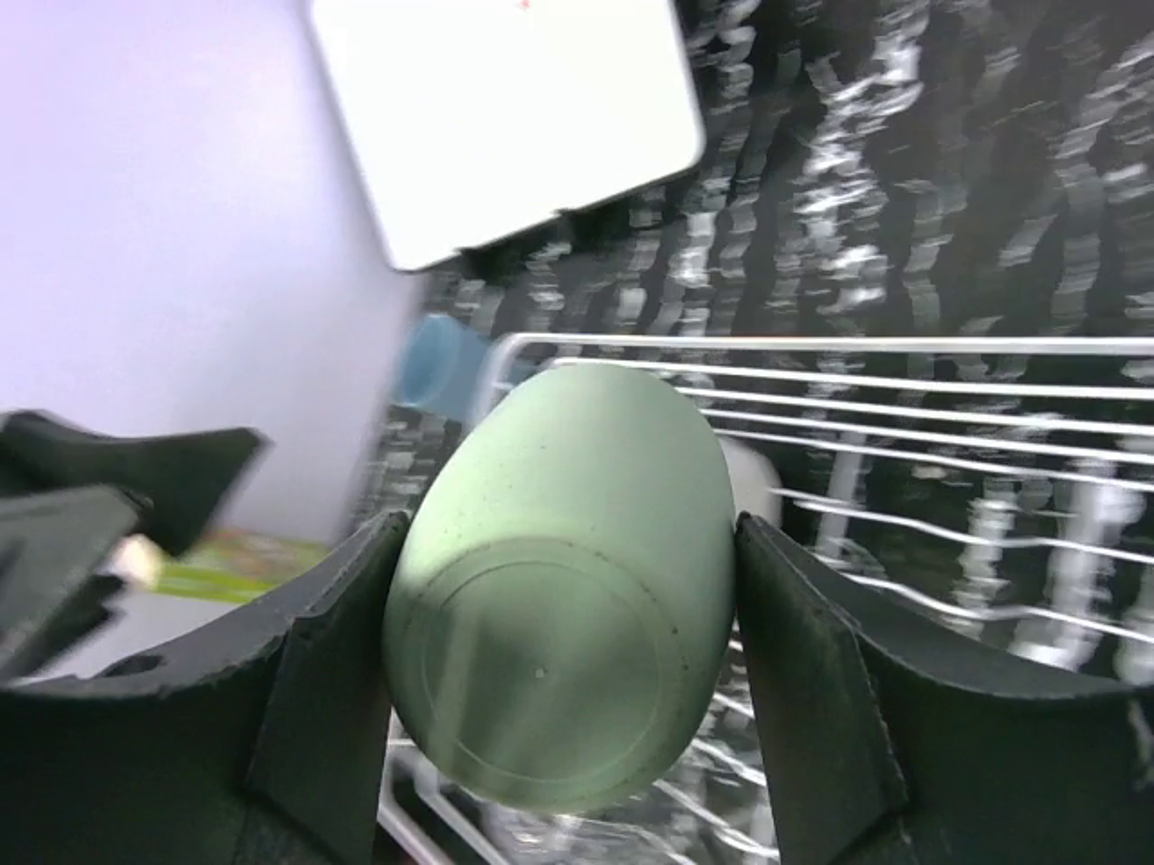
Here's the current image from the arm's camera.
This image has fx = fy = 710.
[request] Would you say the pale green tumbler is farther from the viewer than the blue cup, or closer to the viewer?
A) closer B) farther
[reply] A) closer
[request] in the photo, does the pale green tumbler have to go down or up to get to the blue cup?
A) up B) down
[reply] A) up
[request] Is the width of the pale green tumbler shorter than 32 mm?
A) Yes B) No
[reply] B) No
